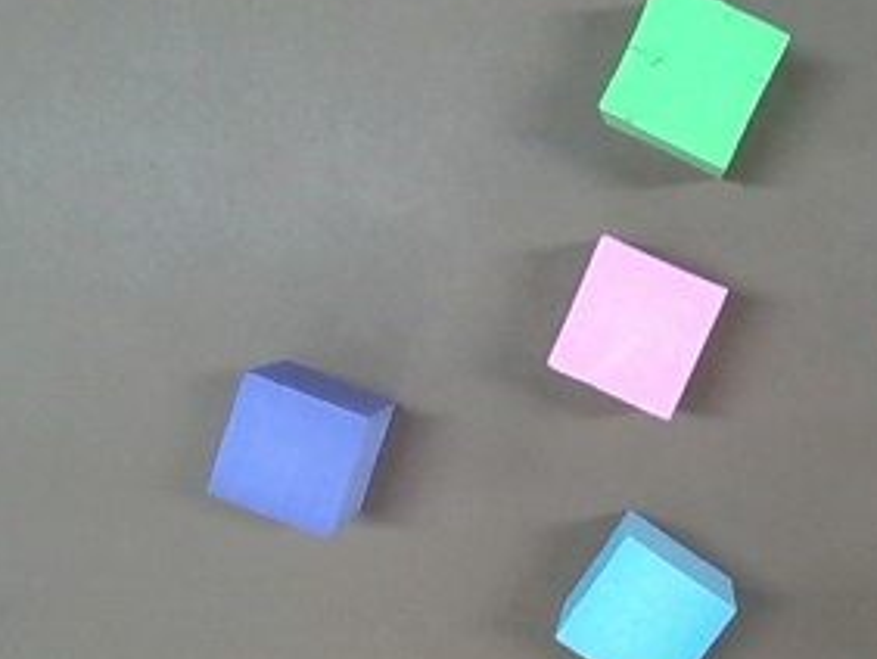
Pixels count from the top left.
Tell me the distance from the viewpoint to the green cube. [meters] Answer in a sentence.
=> Its depth is about 0.498 m.
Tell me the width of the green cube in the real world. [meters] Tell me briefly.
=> Something like 0.061 m.
